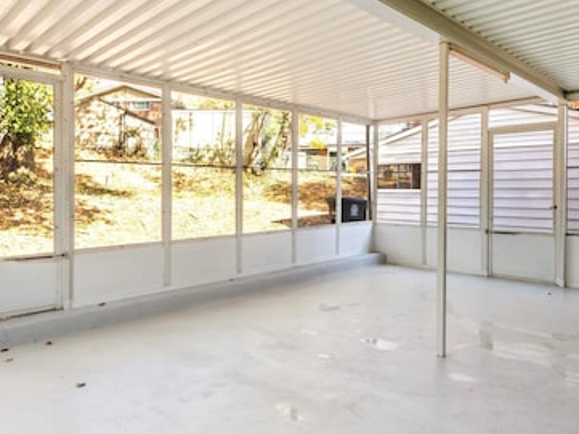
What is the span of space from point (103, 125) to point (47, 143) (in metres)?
0.64

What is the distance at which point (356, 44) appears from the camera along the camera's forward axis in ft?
13.8

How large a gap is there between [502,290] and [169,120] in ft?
16.5

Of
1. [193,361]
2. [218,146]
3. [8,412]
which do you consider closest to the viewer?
[8,412]

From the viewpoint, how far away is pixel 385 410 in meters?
2.85

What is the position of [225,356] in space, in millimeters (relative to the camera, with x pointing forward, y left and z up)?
(3811, 532, -1147)

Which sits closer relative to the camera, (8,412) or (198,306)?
(8,412)

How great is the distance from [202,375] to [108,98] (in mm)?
3431

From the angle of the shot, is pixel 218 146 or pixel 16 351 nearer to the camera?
pixel 16 351

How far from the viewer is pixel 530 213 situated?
667cm

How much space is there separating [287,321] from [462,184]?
416 cm

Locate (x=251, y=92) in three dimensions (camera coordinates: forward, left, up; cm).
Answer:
(628, 55, 180)

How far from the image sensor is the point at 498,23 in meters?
3.68

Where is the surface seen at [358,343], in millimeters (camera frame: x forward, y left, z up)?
(4120, -626, -1132)

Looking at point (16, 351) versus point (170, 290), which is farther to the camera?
point (170, 290)

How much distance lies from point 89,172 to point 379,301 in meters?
3.77

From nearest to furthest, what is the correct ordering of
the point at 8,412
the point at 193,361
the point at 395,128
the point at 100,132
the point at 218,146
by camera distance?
the point at 8,412
the point at 193,361
the point at 100,132
the point at 218,146
the point at 395,128

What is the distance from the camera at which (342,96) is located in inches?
259

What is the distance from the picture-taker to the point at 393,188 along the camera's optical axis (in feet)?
27.5

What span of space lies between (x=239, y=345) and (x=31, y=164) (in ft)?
9.28

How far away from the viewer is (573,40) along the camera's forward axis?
407 cm

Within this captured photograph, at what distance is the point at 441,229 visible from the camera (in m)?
3.84

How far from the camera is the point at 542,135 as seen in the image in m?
6.48
